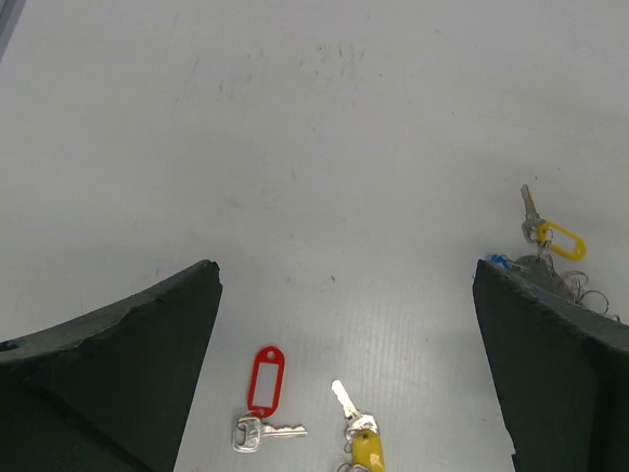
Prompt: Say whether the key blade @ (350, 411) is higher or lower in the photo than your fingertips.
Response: lower

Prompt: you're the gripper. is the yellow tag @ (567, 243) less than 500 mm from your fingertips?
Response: yes

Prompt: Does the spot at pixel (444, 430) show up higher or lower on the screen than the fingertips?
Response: lower

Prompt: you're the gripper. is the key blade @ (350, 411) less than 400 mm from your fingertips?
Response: yes

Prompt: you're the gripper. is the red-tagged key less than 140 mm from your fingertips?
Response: no

